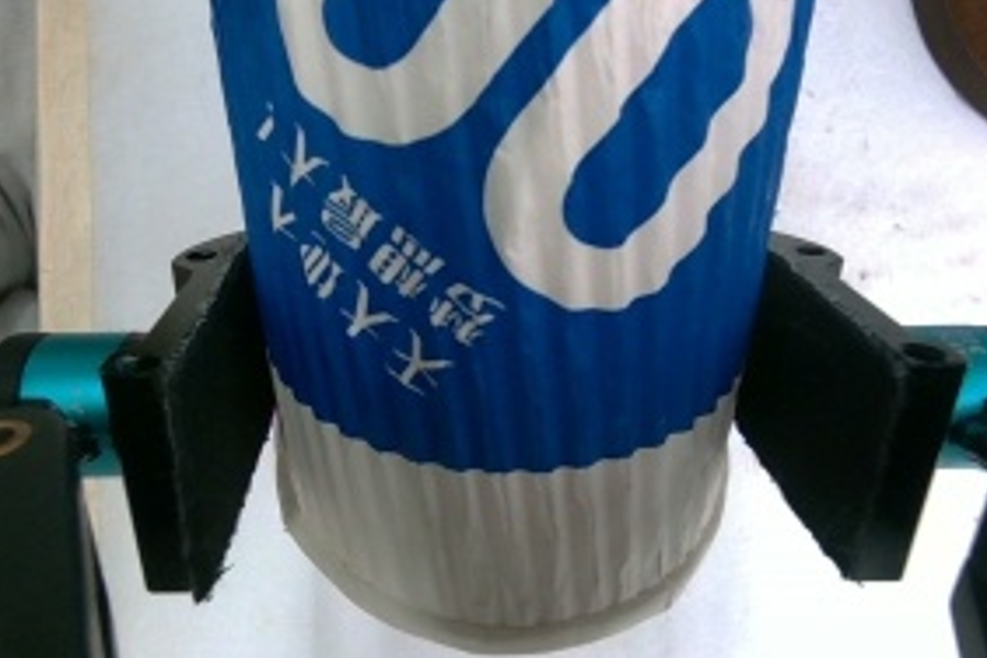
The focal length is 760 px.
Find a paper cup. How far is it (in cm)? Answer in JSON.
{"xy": [512, 71], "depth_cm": 6.4}
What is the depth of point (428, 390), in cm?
8.0
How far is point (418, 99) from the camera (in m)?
0.066
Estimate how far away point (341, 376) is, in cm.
8.4
